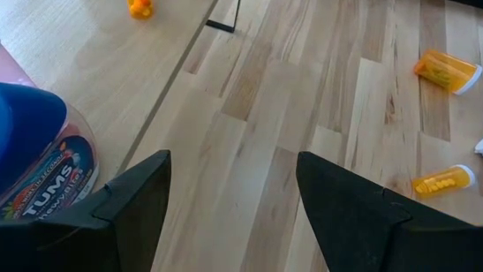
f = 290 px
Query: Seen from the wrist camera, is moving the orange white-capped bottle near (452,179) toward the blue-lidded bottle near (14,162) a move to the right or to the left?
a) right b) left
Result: b
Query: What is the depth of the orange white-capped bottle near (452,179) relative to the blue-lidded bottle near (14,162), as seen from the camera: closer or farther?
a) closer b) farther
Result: b
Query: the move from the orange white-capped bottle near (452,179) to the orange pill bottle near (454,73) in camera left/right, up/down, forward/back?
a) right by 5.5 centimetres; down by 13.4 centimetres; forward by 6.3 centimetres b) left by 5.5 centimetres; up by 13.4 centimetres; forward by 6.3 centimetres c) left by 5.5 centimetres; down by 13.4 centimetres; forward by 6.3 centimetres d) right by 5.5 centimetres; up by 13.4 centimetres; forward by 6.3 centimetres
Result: d
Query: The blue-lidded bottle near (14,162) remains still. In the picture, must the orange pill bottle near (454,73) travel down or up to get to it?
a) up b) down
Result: b
